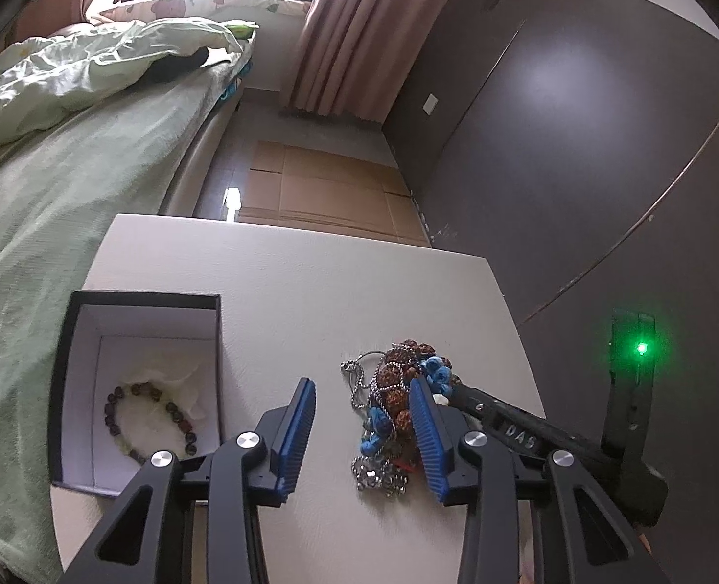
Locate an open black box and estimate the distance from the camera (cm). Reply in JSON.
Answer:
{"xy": [134, 392], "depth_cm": 15.0}

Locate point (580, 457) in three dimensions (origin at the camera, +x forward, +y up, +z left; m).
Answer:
(0.095, -0.075, -0.102)

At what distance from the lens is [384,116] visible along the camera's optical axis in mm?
1500

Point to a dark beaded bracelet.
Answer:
(149,423)

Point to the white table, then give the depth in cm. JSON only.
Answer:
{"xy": [286, 284], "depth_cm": 25.2}

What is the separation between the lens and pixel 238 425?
17.4 centimetres

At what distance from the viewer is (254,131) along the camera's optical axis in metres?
1.201

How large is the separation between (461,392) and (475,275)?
18.2 centimetres

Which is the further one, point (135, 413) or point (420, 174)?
point (420, 174)

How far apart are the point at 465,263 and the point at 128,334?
0.358m

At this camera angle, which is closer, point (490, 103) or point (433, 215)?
point (490, 103)

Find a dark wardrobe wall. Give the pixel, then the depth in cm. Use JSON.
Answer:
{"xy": [585, 167], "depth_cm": 51.0}

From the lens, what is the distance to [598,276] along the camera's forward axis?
0.490 m

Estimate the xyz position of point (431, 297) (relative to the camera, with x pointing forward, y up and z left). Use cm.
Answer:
(30.3, -0.5, -7.4)

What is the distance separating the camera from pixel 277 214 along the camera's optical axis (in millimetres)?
940

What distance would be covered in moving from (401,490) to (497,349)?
181 millimetres

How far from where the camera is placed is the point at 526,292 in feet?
2.249

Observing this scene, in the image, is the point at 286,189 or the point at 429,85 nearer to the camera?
the point at 286,189

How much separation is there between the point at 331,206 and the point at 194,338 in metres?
0.931

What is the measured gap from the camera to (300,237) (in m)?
0.289

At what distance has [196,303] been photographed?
0.513 feet
